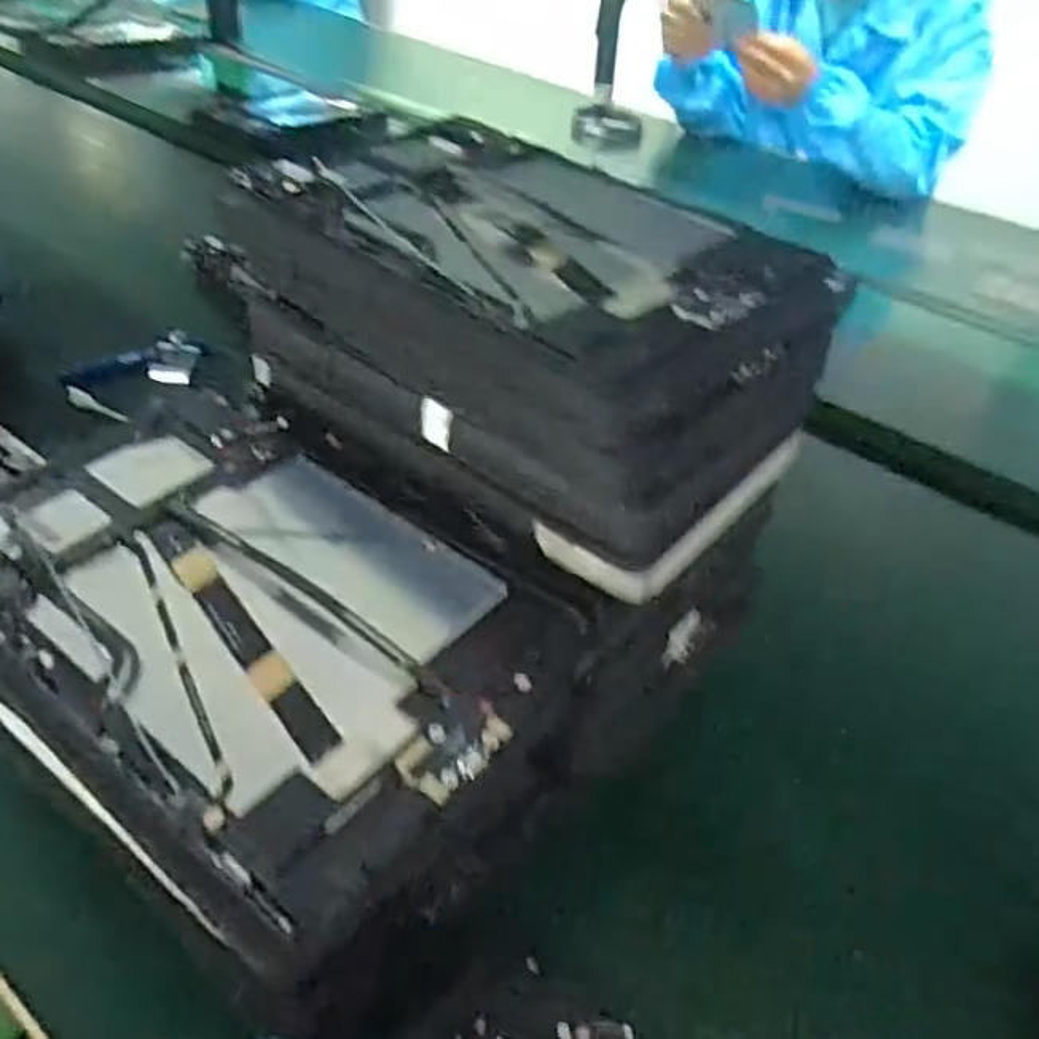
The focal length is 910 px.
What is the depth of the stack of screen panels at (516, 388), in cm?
43.4
